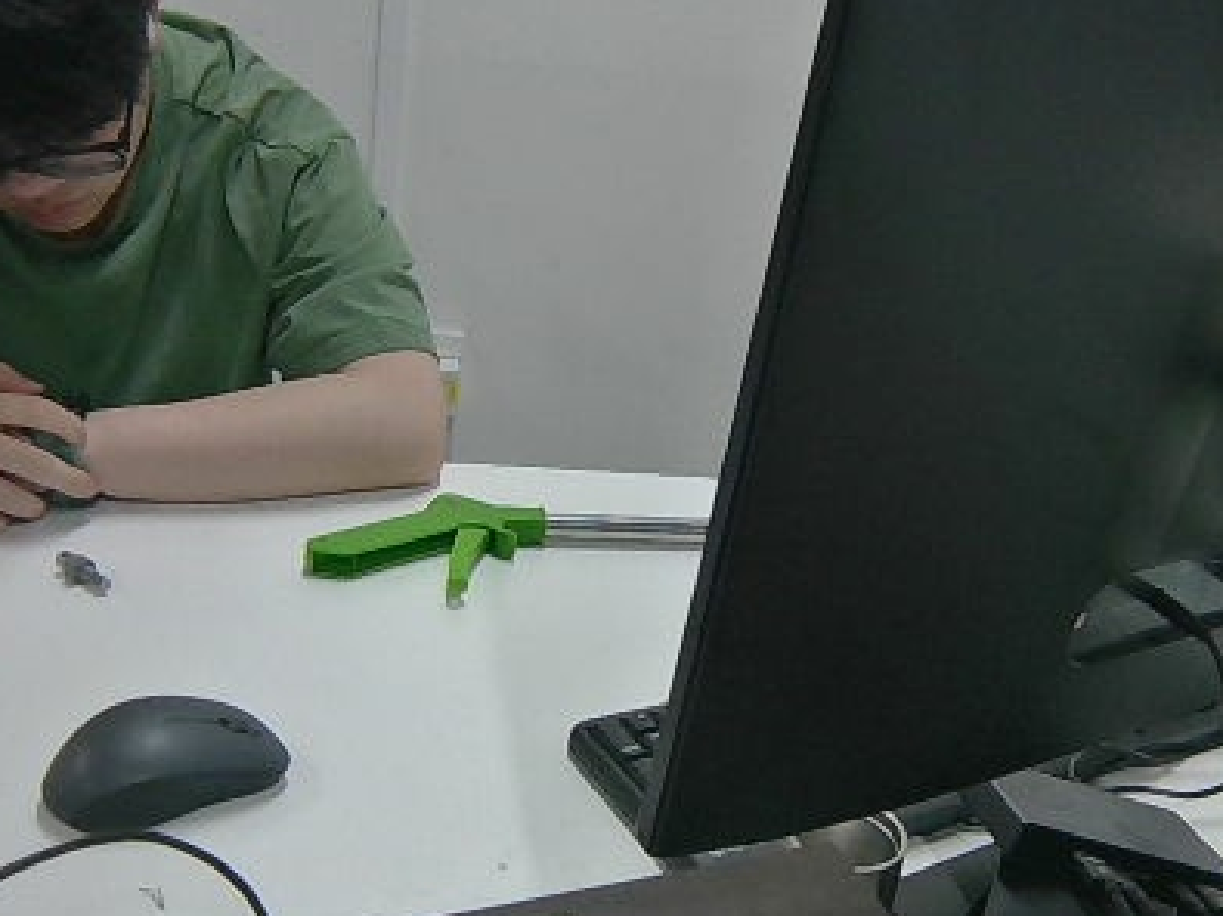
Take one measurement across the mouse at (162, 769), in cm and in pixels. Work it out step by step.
Real size ≈ 6.1 cm
Edge pixels: (139, 696), (177, 814)
Size in pixels = √((177 - 139)² + (814 - 696)²) = 124 px
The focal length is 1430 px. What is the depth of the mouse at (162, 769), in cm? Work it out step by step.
Depth = focal length · real size / size in pixels = 1430 · 6.1 / 124 = 70.3 cm
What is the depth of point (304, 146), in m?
1.060
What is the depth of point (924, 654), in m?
0.514
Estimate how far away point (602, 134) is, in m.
2.228
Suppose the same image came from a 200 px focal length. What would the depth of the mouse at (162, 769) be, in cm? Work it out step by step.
Depth = focal length · real size / size in pixels = 200 · 6.1 / 124 = 9.8 cm
